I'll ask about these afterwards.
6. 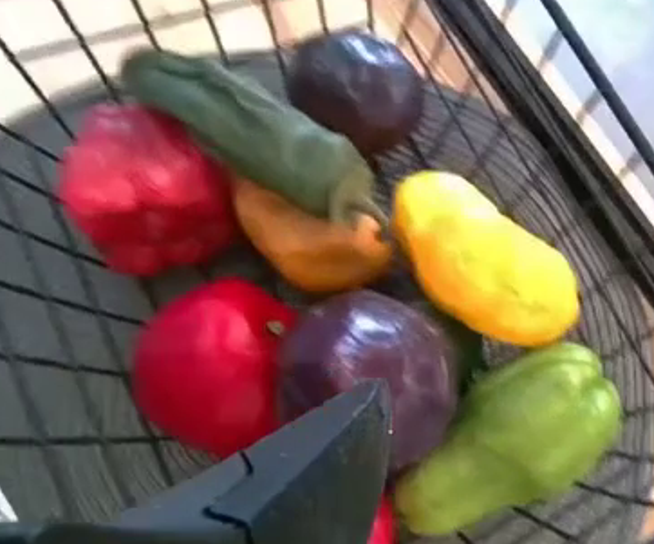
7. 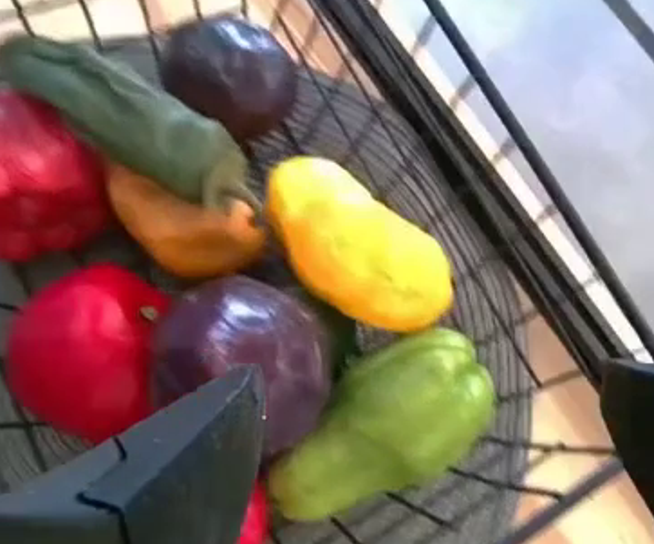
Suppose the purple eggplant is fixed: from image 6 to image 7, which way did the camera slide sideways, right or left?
right
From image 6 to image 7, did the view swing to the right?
yes
